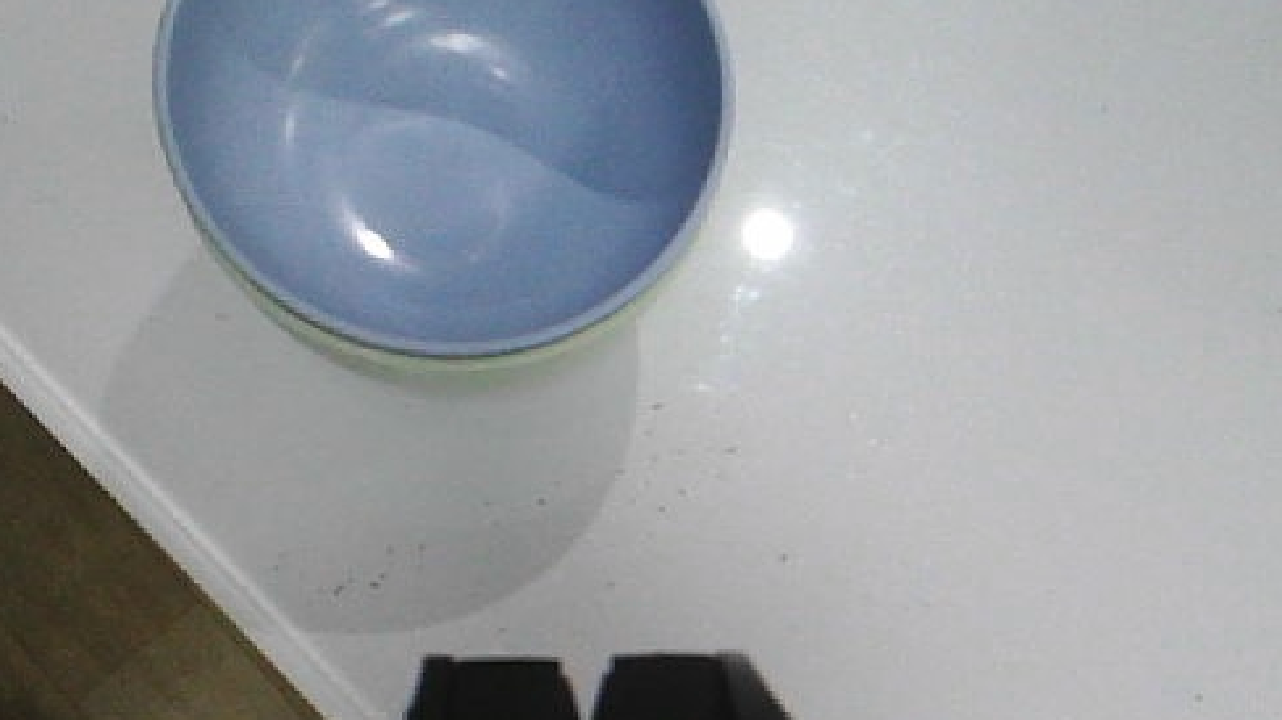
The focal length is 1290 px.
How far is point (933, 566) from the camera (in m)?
0.343
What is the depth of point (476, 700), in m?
0.103
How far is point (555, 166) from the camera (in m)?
0.358
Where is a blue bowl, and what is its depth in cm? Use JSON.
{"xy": [442, 64], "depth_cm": 36.1}
